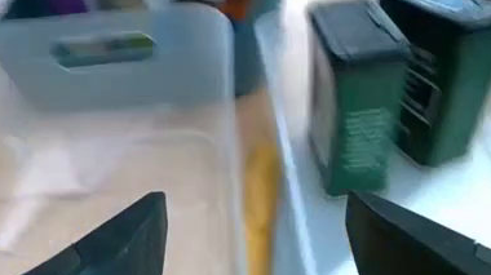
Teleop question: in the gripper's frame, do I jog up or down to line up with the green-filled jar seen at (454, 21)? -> up
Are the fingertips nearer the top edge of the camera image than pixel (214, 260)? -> yes
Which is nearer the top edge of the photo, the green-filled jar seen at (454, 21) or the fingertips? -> the green-filled jar seen at (454, 21)
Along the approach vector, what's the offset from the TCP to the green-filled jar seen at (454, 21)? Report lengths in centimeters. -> 8.4 centimeters
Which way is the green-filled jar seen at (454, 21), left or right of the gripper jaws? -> right
